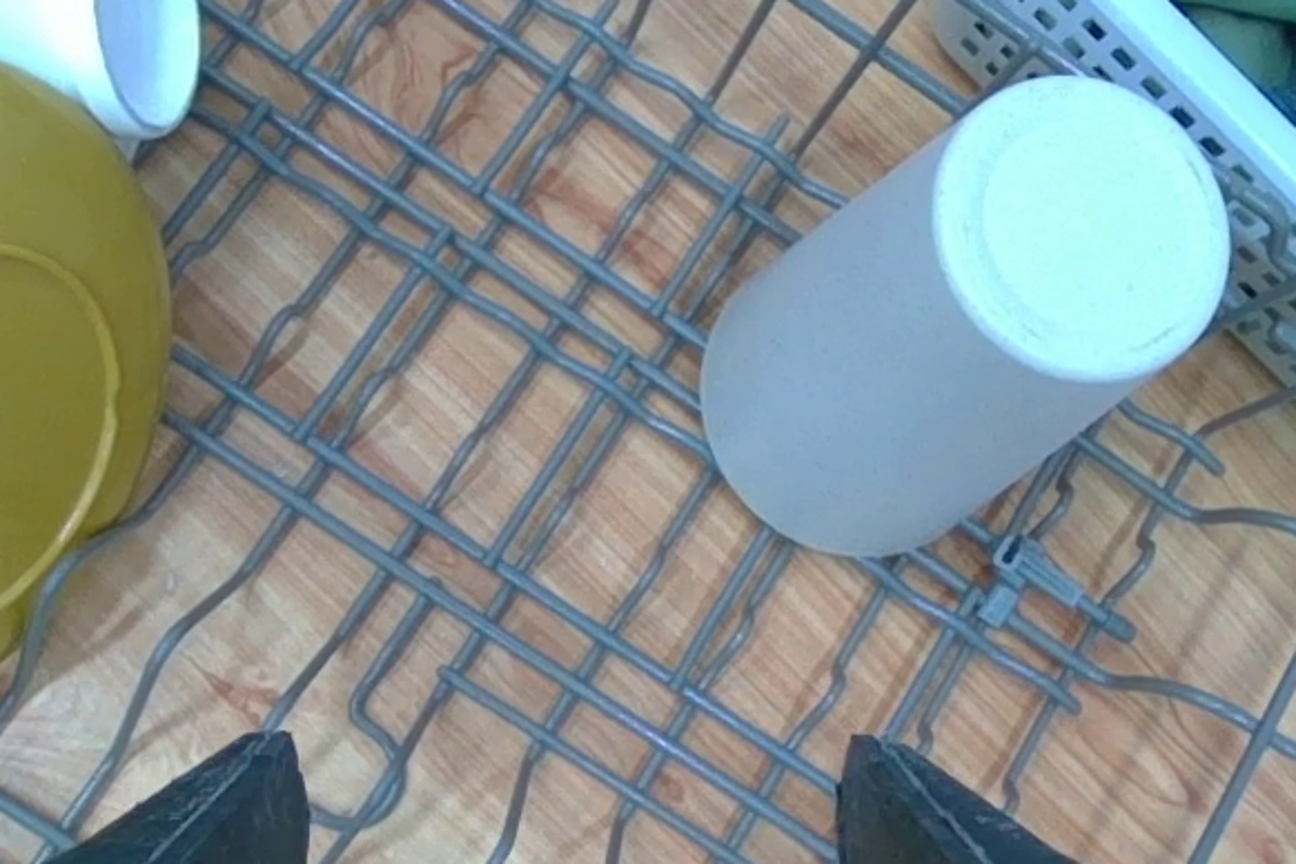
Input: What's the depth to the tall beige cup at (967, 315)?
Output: around 26.4 cm
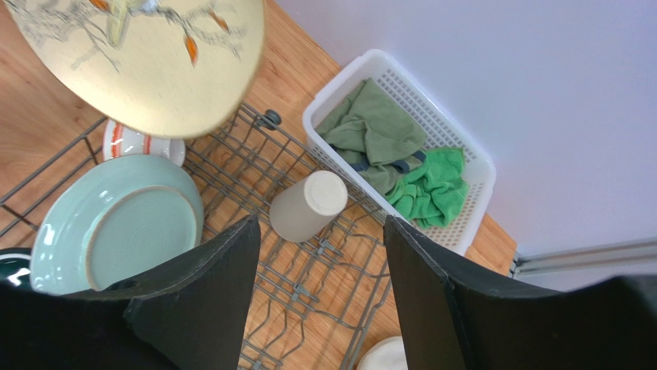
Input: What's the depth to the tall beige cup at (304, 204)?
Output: around 41.6 cm
